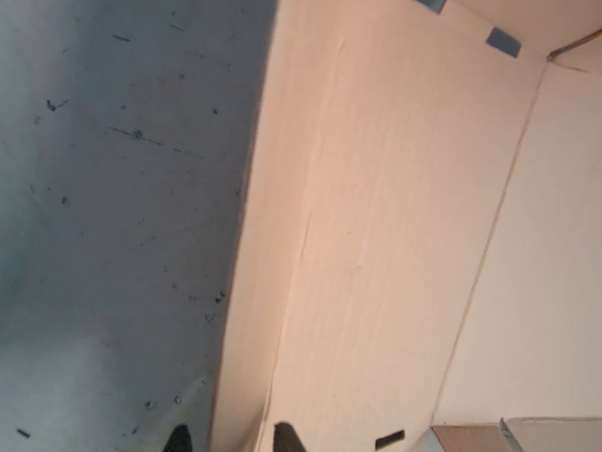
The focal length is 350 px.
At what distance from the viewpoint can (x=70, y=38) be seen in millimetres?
95

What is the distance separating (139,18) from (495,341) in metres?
0.19

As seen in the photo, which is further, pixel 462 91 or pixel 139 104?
pixel 462 91

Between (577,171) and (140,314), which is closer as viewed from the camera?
(140,314)

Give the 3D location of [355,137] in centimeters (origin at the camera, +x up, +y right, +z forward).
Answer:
(2.6, 1.6, 11.9)

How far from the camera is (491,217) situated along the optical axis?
15.8 cm

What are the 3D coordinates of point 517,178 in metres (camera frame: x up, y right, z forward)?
(0.017, 0.083, 0.159)

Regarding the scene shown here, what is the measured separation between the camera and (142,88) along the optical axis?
0.10 meters

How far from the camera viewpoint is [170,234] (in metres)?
0.12

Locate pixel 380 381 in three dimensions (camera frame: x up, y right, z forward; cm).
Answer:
(-5.8, 3.0, 14.6)

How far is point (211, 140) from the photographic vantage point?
0.381 feet

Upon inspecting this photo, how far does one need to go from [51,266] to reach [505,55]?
6.79 inches

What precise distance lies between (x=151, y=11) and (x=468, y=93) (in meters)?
0.11

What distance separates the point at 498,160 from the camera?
0.15m

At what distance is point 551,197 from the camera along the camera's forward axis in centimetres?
17.0

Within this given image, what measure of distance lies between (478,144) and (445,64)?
32mm

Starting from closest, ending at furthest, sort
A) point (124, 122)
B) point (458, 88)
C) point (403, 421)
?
point (124, 122) → point (458, 88) → point (403, 421)

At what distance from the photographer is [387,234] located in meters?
0.13

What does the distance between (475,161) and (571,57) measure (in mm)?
47

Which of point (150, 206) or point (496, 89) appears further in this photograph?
point (496, 89)

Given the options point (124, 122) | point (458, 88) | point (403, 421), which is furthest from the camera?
point (403, 421)

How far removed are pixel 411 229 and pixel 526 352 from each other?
0.09 m

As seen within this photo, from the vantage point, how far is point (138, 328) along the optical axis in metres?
0.12
